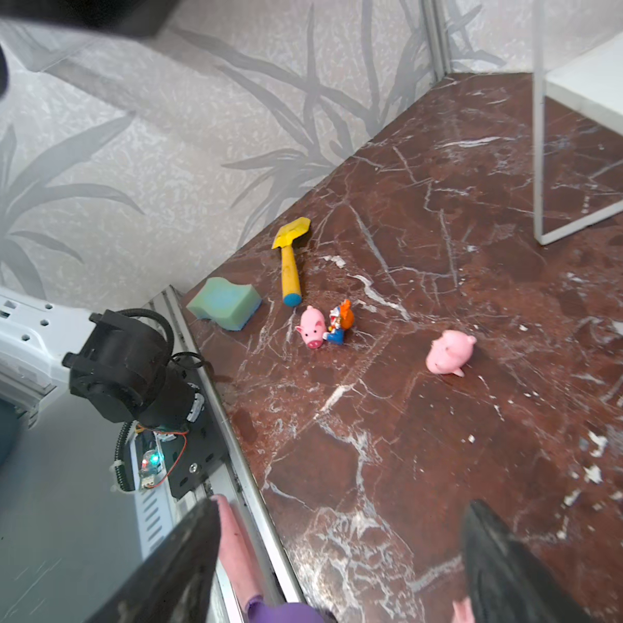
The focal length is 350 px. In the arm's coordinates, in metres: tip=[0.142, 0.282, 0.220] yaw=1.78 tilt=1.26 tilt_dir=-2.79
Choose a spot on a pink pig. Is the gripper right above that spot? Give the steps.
Pink pig: pixel (450, 353)
Where the gripper would land: (463, 607)
Gap right in the picture ≈ 0.036 m, ignoring height (the point only appears left of the landing spot because of the viewpoint)
Gap up in the picture ≈ 0.164 m
Picture right, in the arm's axes = (cos(yaw), sin(yaw)) = (cos(1.78), sin(1.78)) = (-0.208, 0.978)
Picture up, in the arm's axes = (-sin(yaw), cos(yaw)) = (-0.978, -0.208)
Move = gap right × picture right + gap up × picture up = 0.036 × (-0.208, 0.978) + 0.164 × (-0.978, -0.208) = (-0.168, 0.001) m
New position = tip + move = (0.142, 0.282) + (-0.168, 0.001) = (-0.026, 0.283) m
Distance to move = √((-0.168)² + 0.001²) = 0.168 m
Lined up (within 0.02 m)? 0.168 ≥ 0.02, so no
